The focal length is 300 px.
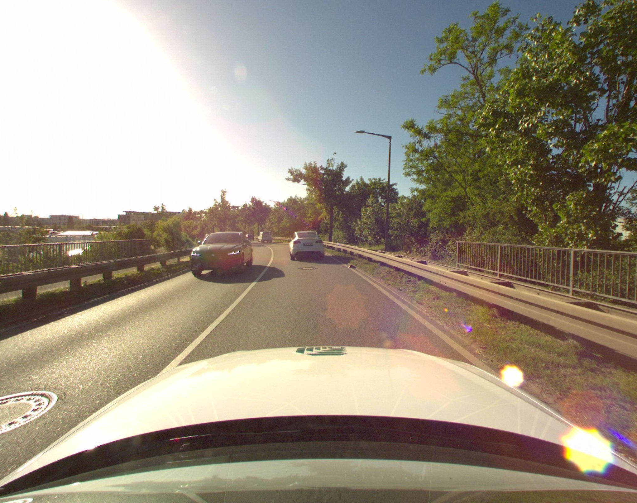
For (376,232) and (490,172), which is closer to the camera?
(490,172)

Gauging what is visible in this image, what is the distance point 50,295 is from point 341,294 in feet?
21.2

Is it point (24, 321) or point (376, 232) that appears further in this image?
point (376, 232)

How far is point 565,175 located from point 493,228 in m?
4.46

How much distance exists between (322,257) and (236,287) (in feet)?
27.2

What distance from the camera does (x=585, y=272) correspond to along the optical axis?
6.08 metres

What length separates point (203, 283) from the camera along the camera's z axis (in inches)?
371

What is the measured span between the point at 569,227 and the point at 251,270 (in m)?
10.2

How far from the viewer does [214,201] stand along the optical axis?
57.8 metres

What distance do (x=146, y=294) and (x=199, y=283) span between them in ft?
5.60

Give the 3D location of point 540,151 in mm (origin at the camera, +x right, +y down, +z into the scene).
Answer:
(5408, -2411, 7275)

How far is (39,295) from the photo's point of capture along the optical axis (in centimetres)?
675

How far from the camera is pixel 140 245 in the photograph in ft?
55.0

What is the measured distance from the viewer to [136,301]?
724 cm

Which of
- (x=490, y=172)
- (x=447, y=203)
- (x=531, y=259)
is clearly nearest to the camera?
(x=531, y=259)

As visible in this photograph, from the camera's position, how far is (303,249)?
1593 cm

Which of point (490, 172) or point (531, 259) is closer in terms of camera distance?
point (531, 259)

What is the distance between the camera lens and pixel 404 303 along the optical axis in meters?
6.36

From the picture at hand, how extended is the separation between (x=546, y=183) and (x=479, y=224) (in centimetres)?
475

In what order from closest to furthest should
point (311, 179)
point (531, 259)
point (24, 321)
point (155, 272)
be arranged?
point (24, 321)
point (531, 259)
point (155, 272)
point (311, 179)

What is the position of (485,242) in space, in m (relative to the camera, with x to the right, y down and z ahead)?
(5.33, -0.29, 9.69)

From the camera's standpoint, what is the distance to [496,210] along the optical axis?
10.8m

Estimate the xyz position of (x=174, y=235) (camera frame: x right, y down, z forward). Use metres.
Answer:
(-12.60, -1.35, 26.21)
